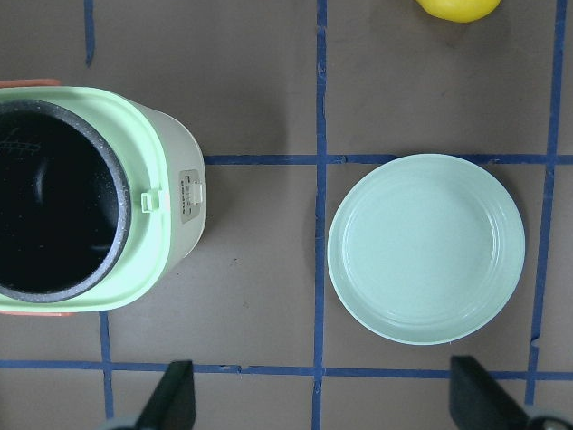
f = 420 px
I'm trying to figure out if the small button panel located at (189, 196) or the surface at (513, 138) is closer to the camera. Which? The small button panel located at (189, 196)
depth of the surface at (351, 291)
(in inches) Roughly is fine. 18 inches
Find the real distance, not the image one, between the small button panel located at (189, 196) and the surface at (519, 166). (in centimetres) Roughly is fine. 34 centimetres
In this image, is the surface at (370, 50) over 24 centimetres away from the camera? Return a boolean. True
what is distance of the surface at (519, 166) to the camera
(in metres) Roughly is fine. 0.43 metres
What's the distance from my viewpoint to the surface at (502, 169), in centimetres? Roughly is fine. 44 centimetres
